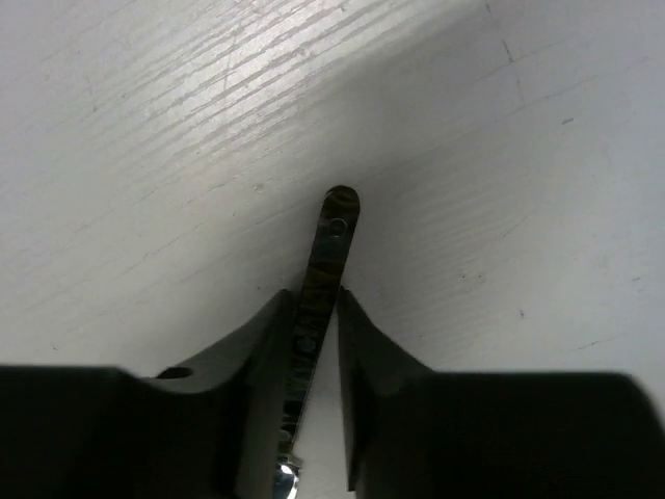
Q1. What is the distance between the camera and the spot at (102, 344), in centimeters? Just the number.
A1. 15.9

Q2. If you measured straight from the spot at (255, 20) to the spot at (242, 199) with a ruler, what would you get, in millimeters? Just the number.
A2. 54

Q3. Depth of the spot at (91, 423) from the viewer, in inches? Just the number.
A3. 1.4

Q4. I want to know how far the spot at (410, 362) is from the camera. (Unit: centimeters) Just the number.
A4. 8.5

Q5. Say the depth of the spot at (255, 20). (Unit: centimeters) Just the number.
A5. 11.7

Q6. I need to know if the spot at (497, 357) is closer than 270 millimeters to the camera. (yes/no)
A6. yes

